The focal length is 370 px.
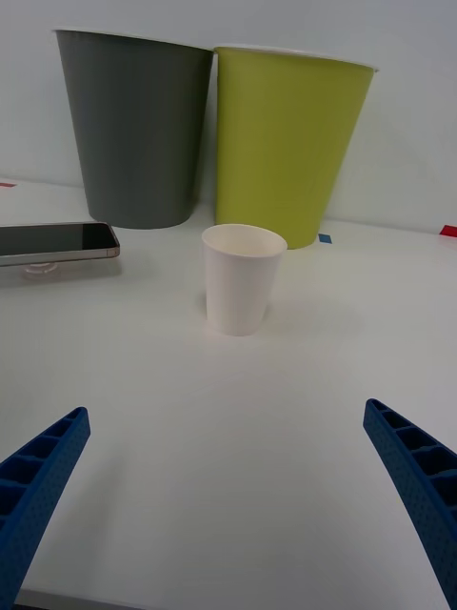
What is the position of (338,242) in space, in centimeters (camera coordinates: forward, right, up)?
(57.5, 17.1, 9.7)

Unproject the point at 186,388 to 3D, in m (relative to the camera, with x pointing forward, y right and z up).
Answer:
(0.276, -0.030, -0.061)

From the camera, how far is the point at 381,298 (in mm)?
430

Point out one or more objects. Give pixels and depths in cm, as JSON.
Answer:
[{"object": "dark phone", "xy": [57, 240], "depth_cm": 38.0}, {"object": "white paper cup", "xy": [243, 278], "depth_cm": 29.5}]

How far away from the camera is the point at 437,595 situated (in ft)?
0.579

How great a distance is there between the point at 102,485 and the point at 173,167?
0.416 meters

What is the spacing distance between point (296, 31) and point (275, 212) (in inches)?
10.40

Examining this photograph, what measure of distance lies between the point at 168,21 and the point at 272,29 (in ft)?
0.486

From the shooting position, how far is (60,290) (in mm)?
374

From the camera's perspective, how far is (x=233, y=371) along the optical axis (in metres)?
0.297

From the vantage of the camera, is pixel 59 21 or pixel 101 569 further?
pixel 59 21

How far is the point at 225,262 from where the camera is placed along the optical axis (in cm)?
28.9

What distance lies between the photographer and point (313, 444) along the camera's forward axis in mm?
243

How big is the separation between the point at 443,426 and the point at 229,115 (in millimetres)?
400

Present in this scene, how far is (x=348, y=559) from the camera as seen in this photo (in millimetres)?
185

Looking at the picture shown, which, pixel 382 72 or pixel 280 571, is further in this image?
pixel 382 72

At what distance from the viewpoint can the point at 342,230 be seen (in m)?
0.626
